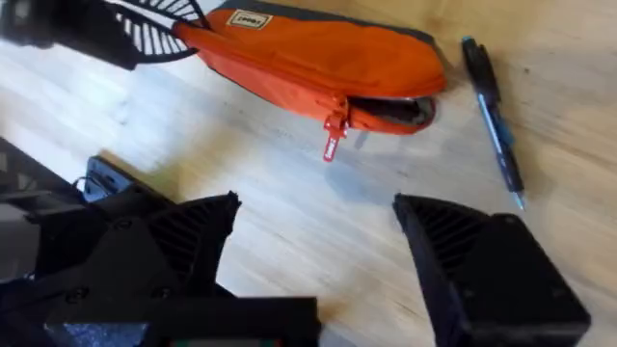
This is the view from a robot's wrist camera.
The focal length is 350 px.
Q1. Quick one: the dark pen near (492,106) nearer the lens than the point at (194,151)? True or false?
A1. true

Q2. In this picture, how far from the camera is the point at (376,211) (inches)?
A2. 14in or so.

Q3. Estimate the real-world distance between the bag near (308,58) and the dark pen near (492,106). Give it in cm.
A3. Roughly 15cm in a straight line.

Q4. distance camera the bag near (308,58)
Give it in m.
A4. Close to 0.25m.

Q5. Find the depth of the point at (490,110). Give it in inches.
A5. I'd say 11in.

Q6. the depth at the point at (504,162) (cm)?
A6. Around 29cm.

